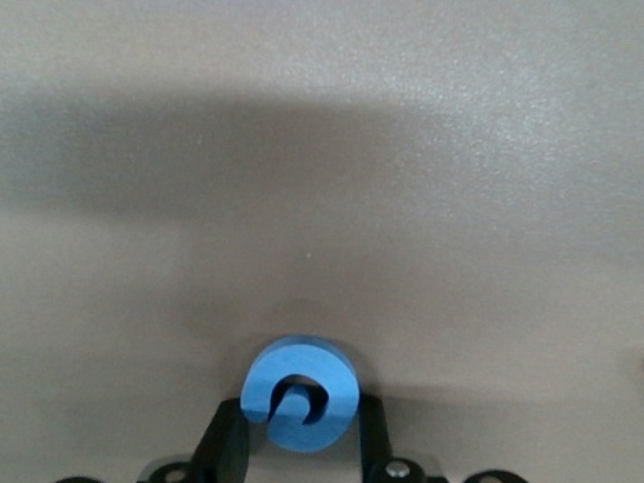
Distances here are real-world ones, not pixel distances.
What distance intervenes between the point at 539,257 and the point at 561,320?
0.064 ft

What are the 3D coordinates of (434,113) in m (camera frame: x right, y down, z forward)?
(0.029, -0.033, 0.137)

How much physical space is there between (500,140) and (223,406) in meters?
0.106

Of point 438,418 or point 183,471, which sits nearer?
point 183,471

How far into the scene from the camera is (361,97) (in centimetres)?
13.7

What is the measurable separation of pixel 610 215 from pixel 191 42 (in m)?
0.119

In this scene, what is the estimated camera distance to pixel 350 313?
14.8 cm

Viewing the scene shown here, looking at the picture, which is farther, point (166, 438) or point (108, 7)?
point (166, 438)

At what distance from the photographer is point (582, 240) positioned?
143 mm

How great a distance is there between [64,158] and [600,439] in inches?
6.66

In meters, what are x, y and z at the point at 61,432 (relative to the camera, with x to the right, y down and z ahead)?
(-0.075, 0.055, 0.156)

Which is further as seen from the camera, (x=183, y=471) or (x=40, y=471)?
(x=40, y=471)

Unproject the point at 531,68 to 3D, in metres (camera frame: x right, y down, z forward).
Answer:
(0.054, -0.045, 0.134)

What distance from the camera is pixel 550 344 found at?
0.486 feet

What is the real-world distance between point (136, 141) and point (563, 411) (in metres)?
0.140

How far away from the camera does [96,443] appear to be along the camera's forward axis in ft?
0.513

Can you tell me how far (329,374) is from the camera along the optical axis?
143mm

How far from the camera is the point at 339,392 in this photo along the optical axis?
14.4 cm

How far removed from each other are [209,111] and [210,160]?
1.3cm

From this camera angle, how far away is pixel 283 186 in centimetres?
14.1

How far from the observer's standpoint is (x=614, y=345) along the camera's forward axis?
148 millimetres
